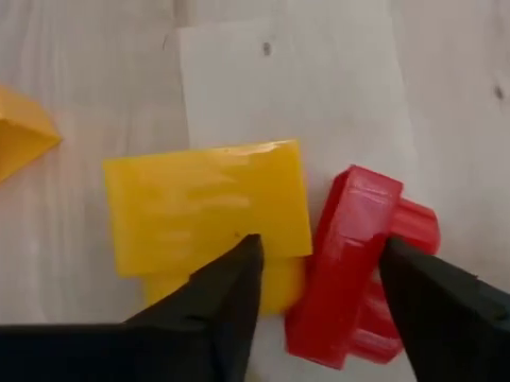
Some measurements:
If the image is turned a quarter turn counterclockwise, does the yellow block at (207, 207) end up higher or lower than the red block at (345, 271)?
(1) lower
(2) higher
1

From the camera's viewpoint, on which side of the yellow block at (207, 207) is the red block at (345, 271) not located: left or right?
(1) left
(2) right
1

